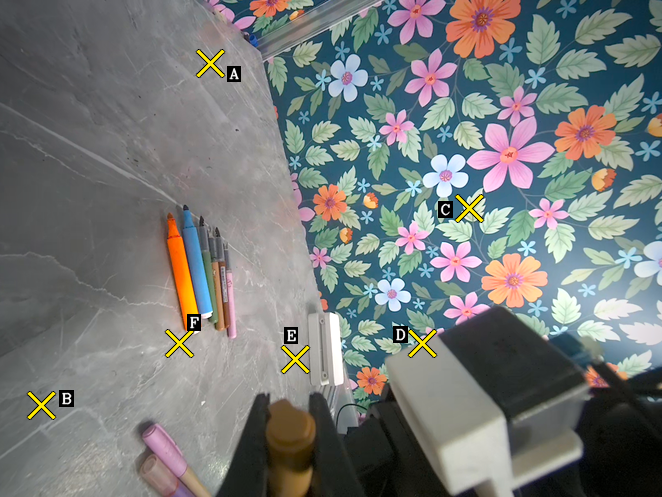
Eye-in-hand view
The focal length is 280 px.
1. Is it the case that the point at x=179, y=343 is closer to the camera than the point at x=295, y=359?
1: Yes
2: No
1
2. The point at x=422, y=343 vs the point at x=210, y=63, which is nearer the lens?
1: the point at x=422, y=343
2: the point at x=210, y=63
1
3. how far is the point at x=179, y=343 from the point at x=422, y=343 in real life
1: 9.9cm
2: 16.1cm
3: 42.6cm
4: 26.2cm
4
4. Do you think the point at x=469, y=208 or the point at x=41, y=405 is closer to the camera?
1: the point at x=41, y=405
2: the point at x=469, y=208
1
